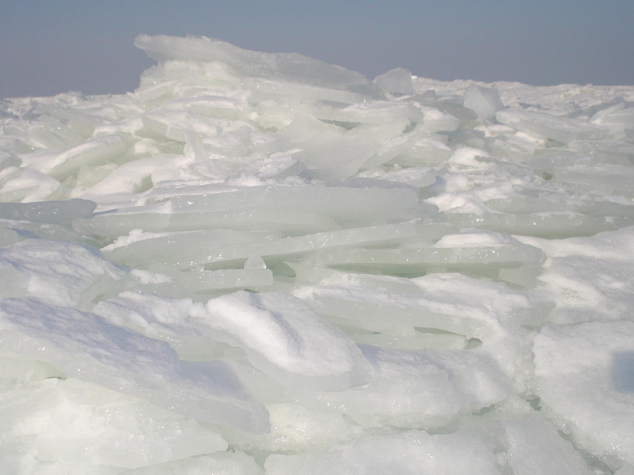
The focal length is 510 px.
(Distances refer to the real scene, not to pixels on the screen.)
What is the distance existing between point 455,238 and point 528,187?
79 centimetres

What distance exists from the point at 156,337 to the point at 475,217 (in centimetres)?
149

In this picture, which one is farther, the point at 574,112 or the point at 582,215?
the point at 574,112

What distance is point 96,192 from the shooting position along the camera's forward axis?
116 inches

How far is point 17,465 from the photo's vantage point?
1.19 metres

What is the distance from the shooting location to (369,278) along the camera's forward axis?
72.5 inches

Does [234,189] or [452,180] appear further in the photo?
[452,180]

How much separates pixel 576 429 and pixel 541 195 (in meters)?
1.44

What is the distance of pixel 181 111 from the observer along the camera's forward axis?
3.59 m

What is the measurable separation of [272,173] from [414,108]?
1.35m

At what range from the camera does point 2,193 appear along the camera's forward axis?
3109 mm

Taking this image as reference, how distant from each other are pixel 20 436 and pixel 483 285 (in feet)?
5.03

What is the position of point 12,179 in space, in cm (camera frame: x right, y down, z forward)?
(-195, -37, 320)

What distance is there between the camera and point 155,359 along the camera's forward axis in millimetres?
1312

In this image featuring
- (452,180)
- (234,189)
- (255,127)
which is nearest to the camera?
(234,189)

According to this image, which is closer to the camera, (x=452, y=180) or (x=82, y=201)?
(x=82, y=201)

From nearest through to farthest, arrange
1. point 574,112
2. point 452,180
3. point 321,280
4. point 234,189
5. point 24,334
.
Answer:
point 24,334 → point 321,280 → point 234,189 → point 452,180 → point 574,112

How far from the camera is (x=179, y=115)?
350cm

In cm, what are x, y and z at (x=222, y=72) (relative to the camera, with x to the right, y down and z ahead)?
(-79, -138, 423)

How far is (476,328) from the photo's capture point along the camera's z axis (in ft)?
5.45

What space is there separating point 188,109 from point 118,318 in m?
2.44

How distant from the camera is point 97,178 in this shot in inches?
126

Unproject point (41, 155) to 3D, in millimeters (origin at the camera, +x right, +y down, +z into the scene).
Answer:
(-1944, -580, 3528)
